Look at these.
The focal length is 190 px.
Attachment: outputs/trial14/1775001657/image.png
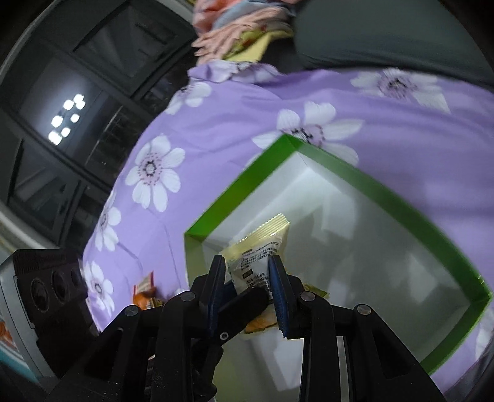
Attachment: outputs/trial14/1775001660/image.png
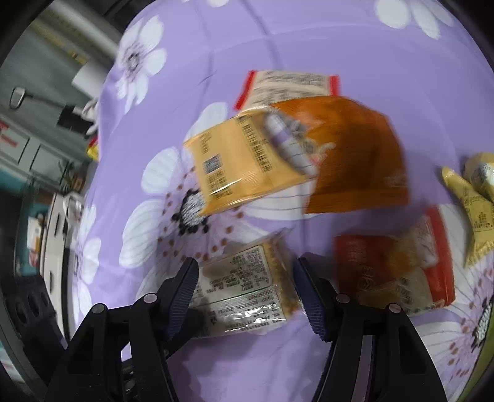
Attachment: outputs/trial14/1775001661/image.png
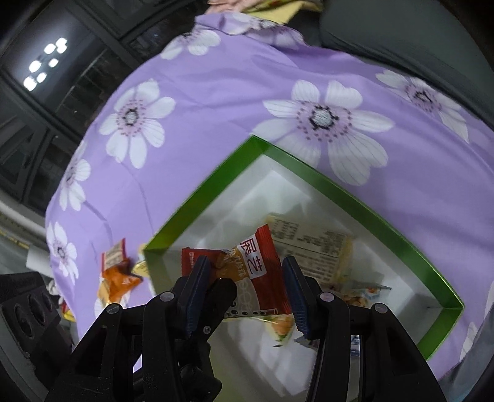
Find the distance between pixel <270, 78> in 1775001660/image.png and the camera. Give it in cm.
15.3

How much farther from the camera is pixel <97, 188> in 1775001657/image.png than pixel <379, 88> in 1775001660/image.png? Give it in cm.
84.4

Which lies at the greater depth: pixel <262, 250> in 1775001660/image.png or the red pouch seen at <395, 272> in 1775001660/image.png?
pixel <262, 250> in 1775001660/image.png

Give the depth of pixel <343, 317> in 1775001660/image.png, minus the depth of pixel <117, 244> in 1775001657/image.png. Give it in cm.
-50.4

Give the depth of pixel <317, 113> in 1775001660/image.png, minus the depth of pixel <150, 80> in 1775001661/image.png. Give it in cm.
-28.5

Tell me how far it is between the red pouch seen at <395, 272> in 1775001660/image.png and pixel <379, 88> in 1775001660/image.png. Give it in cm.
16.8

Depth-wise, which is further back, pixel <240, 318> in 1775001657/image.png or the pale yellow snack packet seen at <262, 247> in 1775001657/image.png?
pale yellow snack packet seen at <262, 247> in 1775001657/image.png

